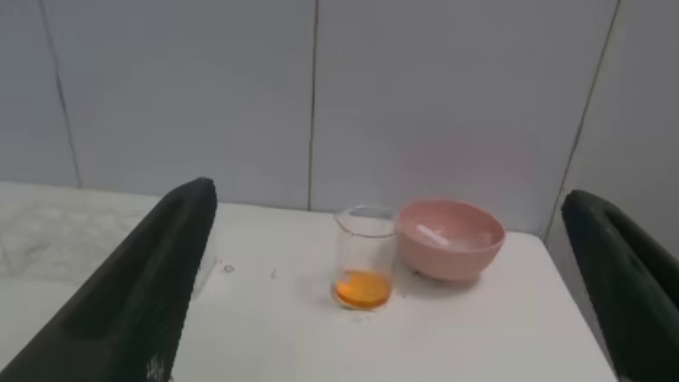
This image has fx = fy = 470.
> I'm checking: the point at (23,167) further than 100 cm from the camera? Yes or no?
no
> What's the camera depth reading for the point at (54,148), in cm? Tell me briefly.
Somewhere near 79.6 cm.
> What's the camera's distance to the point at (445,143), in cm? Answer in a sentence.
It's about 72.7 cm away.
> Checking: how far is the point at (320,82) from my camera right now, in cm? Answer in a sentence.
It's 70.8 cm away.
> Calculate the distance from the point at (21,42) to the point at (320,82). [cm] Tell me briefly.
Approximately 45.2 cm.
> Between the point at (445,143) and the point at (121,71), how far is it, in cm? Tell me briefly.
About 50.2 cm apart.
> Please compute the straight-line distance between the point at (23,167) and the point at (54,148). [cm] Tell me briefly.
Around 7.6 cm, point to point.
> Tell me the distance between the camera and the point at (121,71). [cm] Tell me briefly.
Around 72.7 cm.
